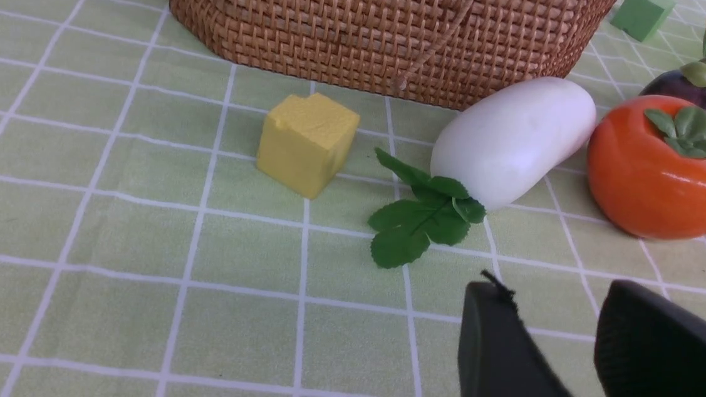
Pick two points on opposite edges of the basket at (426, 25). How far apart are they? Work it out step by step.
Physical size ≈ 24.7 cm
Edge pixels: (186, 27), (597, 27)
Size in pixels = 597 − 186 = 411 px
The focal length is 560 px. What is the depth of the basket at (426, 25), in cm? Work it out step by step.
Depth = focal length × physical size / size in pixels = 560 × 24.7 / 411 = 33.7 cm
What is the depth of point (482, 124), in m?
0.27
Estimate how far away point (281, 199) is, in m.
0.27
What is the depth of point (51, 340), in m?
0.20
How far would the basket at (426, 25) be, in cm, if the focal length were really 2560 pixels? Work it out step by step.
Depth = focal length × physical size / size in pixels = 2560 × 24.7 / 411 = 153.8 cm
